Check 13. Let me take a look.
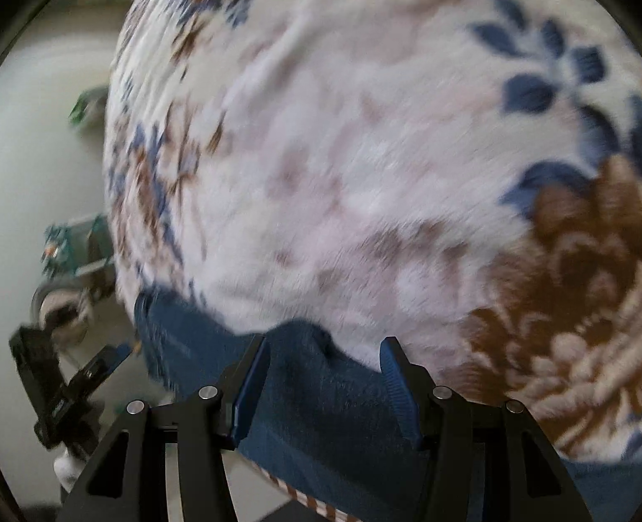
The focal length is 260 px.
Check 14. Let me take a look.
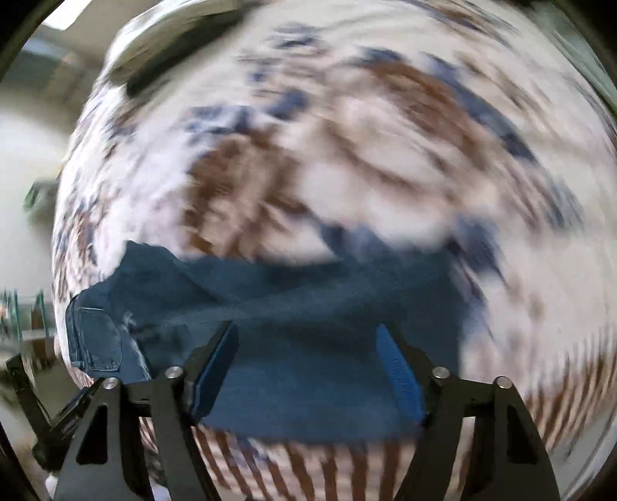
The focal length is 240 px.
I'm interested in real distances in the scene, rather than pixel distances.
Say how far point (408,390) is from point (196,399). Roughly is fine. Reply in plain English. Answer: About 3 in, straight-line.
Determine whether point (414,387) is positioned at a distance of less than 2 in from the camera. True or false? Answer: false
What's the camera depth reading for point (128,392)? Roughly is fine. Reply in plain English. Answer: Looks like 2 in.
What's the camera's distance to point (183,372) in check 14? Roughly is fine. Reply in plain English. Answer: About 3 in.
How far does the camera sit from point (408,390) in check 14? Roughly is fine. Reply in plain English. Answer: 3 in, roughly.
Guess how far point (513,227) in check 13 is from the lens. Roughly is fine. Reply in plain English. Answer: 3 in from the camera.
